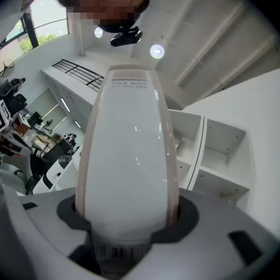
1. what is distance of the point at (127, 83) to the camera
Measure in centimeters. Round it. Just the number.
9
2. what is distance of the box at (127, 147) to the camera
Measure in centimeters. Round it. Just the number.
6
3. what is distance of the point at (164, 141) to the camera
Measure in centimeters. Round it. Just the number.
7
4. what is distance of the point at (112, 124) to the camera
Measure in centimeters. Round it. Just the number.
7
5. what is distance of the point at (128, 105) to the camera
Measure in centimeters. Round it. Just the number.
8
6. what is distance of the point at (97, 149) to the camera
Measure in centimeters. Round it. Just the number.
6
